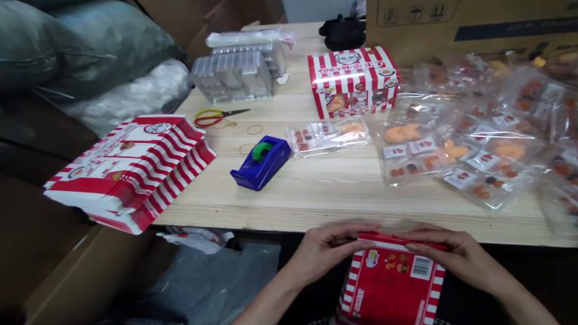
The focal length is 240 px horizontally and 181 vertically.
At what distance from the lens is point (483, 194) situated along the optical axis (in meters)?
0.387

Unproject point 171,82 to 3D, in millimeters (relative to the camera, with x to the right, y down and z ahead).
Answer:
(-432, -403, 1021)

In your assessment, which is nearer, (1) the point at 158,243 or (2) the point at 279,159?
(2) the point at 279,159

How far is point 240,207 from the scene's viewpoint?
52.3 centimetres

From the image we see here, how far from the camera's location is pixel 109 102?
0.880 meters

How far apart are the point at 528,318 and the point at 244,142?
65.8 cm

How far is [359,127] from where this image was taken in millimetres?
577

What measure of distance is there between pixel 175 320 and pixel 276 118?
1.166 metres

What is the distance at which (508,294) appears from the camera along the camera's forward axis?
0.712 ft

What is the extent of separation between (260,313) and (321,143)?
43.2 cm

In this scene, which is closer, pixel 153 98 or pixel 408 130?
pixel 408 130

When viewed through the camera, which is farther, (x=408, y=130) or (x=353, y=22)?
(x=353, y=22)

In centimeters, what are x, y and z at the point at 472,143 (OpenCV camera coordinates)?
(38.8, -5.4, 44.3)

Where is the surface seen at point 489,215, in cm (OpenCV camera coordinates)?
(36.7, 12.9, 37.0)

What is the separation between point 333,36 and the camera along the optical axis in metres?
0.834

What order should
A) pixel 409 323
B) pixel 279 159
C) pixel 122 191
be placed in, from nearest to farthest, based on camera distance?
pixel 409 323 < pixel 122 191 < pixel 279 159

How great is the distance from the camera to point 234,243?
110.6 cm

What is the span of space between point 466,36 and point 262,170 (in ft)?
2.247

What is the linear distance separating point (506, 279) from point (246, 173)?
1.509 feet

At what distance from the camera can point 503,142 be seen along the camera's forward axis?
0.415 meters

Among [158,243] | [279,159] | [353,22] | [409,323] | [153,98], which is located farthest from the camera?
[158,243]

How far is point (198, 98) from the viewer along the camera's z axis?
0.814 m

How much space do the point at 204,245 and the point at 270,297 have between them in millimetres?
597
